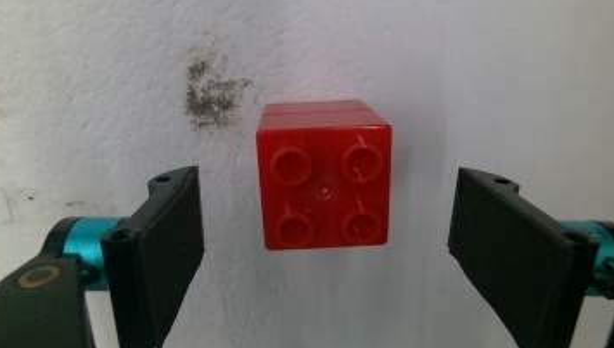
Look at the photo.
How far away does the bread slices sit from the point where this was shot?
I can't tell, because I don't see any bread slices.
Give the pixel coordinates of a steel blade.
I don't see any steel blade in this image.
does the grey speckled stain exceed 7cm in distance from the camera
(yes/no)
yes
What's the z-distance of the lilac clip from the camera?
I can't answer that: there isn't a lilac clip in the photo.
